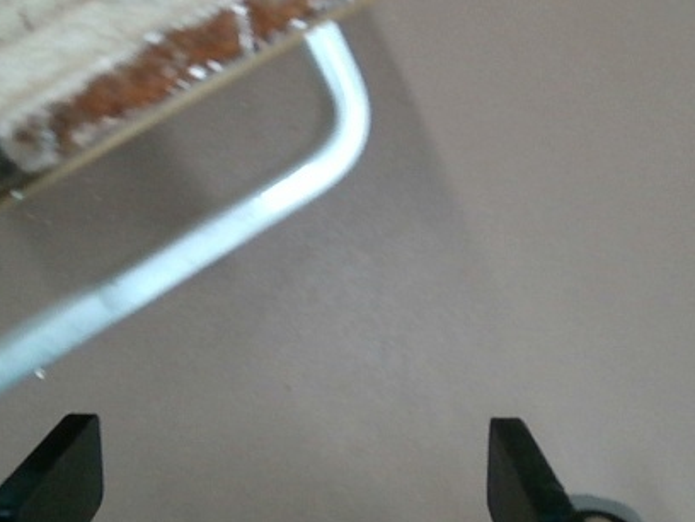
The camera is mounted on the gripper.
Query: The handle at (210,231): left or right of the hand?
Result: left
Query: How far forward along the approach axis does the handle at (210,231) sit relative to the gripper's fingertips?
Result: approx. 11.9 cm
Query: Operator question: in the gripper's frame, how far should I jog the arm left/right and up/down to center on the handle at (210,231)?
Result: left 4.1 cm and up 4.4 cm
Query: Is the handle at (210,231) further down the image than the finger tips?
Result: no
